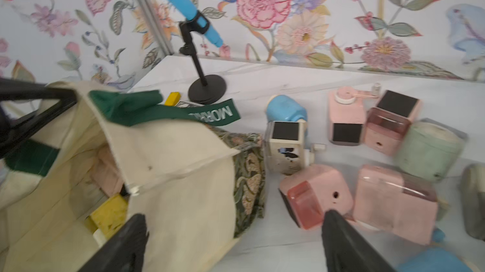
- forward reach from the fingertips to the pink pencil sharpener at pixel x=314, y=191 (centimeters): 14.2
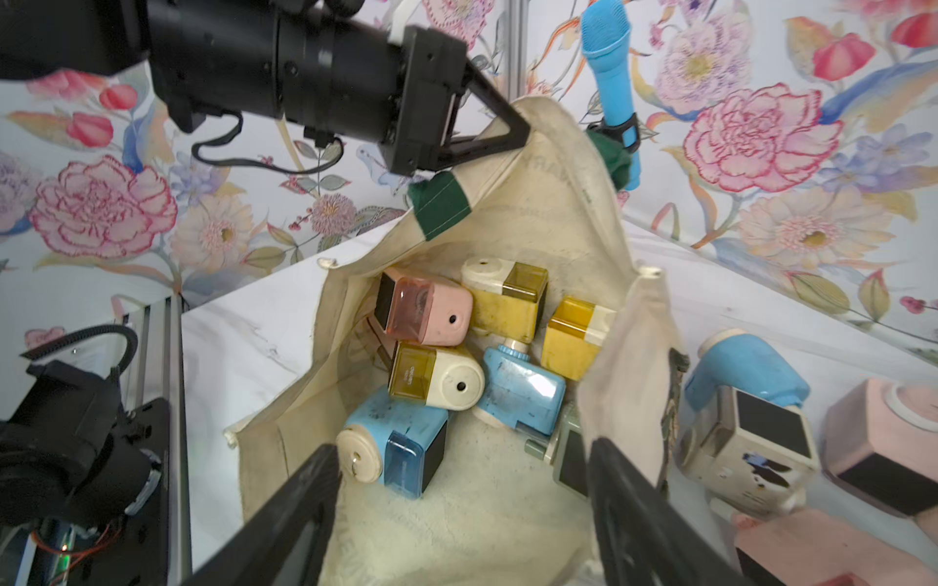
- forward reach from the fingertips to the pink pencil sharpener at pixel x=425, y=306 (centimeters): 20.0
